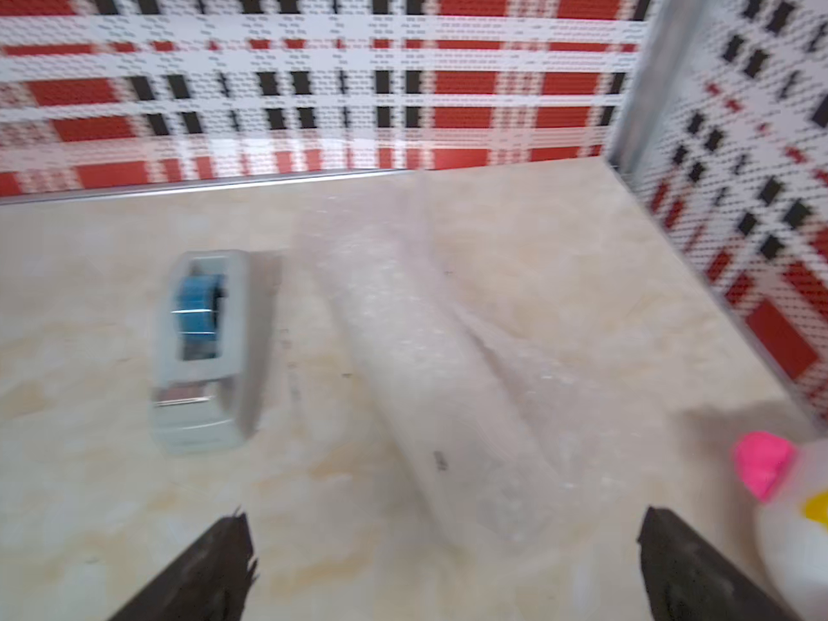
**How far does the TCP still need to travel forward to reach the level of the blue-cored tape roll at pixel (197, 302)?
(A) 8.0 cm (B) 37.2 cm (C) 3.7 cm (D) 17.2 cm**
D

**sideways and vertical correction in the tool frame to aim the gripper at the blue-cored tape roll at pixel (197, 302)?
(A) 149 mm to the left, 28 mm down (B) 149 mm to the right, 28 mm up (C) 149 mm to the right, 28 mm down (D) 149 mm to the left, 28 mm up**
A

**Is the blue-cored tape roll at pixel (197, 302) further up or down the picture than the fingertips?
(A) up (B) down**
A

